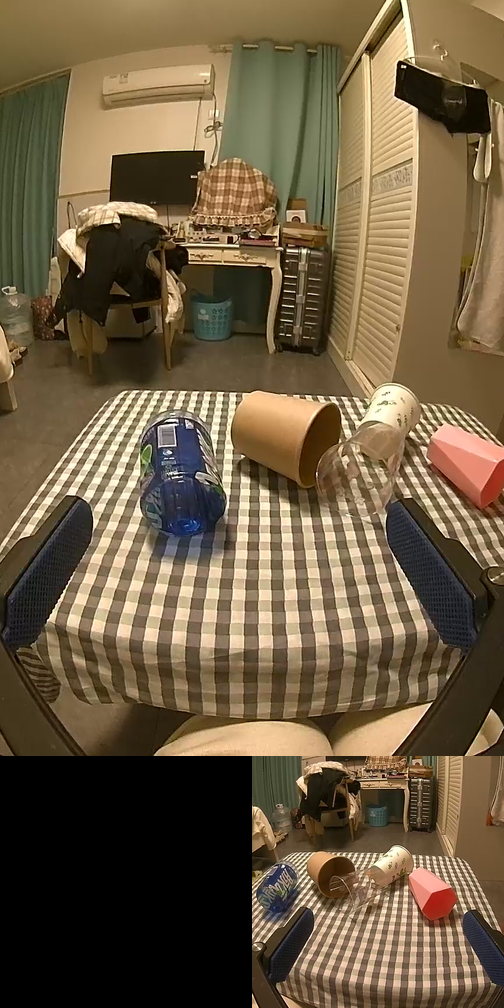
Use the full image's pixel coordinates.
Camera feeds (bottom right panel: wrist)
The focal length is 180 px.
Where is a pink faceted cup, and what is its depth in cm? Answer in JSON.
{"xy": [431, 894], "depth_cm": 27.2}
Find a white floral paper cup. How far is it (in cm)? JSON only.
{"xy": [393, 862], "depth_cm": 38.1}
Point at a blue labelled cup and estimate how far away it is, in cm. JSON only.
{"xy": [278, 887], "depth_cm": 29.1}
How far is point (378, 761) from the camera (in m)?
2.275
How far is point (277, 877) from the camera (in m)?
0.306
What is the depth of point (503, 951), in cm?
6.2
